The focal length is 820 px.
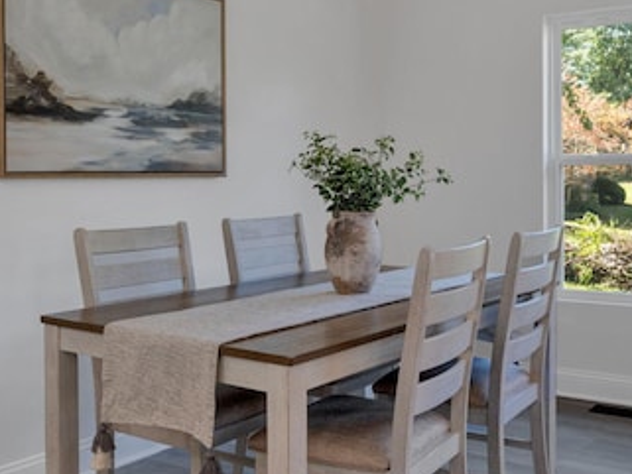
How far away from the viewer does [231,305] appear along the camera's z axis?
2.56 m

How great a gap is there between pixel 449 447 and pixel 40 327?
5.57ft

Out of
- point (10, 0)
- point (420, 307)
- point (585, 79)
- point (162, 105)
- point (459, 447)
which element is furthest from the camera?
point (585, 79)

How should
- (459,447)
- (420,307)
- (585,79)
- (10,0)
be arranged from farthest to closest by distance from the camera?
(585,79) > (10,0) > (459,447) > (420,307)

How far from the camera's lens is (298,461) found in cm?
196

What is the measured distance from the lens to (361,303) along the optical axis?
259cm

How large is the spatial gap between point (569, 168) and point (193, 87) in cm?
204

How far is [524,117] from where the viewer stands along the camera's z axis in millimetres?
4382

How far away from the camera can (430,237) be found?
4834 mm

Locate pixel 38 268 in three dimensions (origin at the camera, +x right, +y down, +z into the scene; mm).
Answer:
(-1039, 113, 3238)

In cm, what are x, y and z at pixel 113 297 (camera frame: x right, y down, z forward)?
(-64, 19, 271)

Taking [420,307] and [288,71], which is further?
[288,71]

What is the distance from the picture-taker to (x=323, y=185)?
270 centimetres

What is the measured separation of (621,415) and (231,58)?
2.57m

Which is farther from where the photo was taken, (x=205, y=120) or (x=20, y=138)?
(x=205, y=120)

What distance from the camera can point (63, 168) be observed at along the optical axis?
324cm

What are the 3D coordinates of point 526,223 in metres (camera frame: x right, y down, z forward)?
(1.16, -0.07, 4.41)

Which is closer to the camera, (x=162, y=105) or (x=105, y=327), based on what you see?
(x=105, y=327)

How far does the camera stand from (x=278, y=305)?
256 centimetres

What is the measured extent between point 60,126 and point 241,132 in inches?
39.8

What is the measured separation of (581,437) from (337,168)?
6.05 ft

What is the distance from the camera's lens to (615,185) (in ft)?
13.7

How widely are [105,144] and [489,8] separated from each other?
2310 millimetres
